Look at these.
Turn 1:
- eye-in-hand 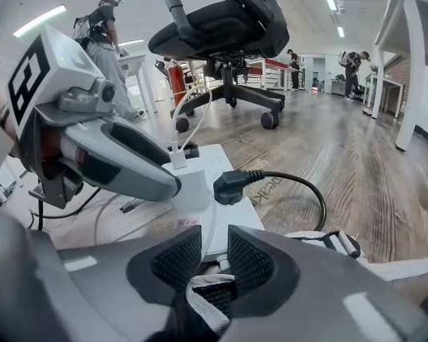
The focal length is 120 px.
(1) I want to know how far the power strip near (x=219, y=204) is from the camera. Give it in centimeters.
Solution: Looking through the camera, the power strip near (x=219, y=204) is about 13.7 centimeters away.
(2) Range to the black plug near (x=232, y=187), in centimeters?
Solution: Measured from the camera, the black plug near (x=232, y=187) is 12.9 centimeters away.
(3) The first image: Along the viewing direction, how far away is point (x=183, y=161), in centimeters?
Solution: Point (x=183, y=161) has a depth from the camera of 12.0 centimeters.
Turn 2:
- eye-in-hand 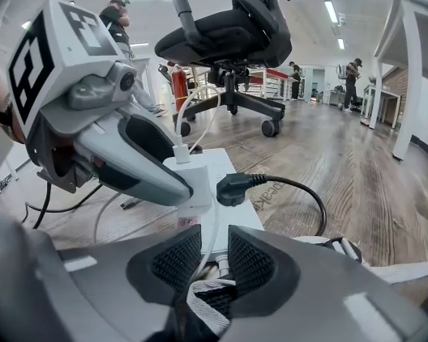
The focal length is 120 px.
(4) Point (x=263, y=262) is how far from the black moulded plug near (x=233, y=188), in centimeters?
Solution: The actual distance between the black moulded plug near (x=233, y=188) and point (x=263, y=262) is close to 7.6 centimeters.
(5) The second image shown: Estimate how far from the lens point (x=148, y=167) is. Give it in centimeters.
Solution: From where the picture was taken, point (x=148, y=167) is about 8.2 centimeters away.
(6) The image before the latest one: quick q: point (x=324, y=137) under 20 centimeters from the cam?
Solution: No
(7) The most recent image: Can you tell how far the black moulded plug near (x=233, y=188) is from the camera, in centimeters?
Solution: The depth of the black moulded plug near (x=233, y=188) is 12.9 centimeters.
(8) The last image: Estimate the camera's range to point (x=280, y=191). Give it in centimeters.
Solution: Point (x=280, y=191) sits 18.7 centimeters from the camera.
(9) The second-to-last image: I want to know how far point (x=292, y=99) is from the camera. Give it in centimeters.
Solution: The camera sees point (x=292, y=99) at a depth of 120.0 centimeters.
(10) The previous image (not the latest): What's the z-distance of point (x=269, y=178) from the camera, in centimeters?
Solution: The distance from the camera to point (x=269, y=178) is 20.4 centimeters.
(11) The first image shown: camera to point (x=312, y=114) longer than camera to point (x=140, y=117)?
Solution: No
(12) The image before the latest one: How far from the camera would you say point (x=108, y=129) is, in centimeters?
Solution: From the look of it, point (x=108, y=129) is 8.7 centimeters from the camera.
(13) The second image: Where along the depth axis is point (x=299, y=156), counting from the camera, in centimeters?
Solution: Point (x=299, y=156) has a depth from the camera of 28.1 centimeters.
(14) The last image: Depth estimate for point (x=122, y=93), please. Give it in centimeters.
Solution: The distance from the camera to point (x=122, y=93) is 8.2 centimeters.
